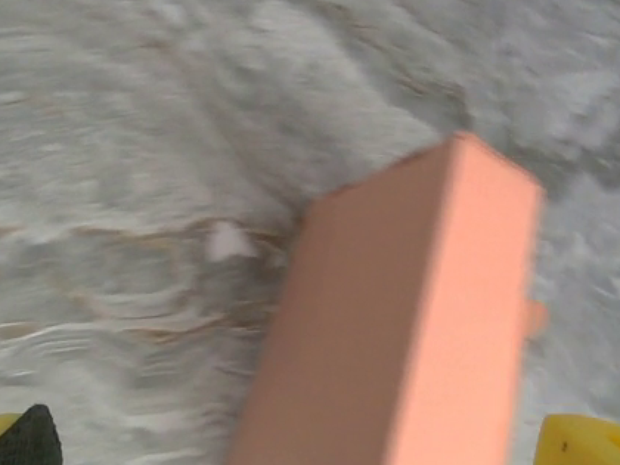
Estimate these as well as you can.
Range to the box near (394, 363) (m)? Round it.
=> Approx. 0.18 metres.
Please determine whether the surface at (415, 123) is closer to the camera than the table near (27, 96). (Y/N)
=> N.
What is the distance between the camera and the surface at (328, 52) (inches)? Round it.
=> Approx. 12 inches.
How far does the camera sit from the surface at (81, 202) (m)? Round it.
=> Approx. 0.22 metres.
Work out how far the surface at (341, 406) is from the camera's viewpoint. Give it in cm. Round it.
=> Approx. 19 centimetres.
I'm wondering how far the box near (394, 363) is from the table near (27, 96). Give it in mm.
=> Approx. 163 millimetres.
